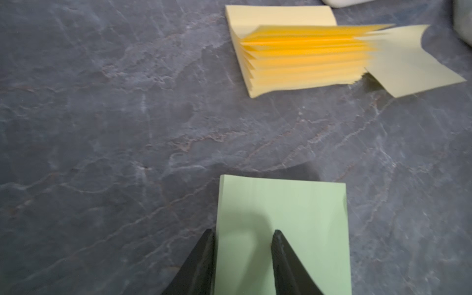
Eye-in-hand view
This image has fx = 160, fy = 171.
Operator: how far do I still have to push forward to be even with the thin yellow paper at [404, 68]
Robot: 3.9 inches
Operator: Is the pale green square paper page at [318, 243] located on the left relative to the gripper in this image? True or false?
Robot: false
Operator: Compared with the jaws, is the thin yellow paper at [404, 68] on the left or the right?
Robot: right
Operator: How much up-down offset separates the thin yellow paper at [404, 68] from the TCP's approach line in the tool frame?
Robot: 3.2 inches up
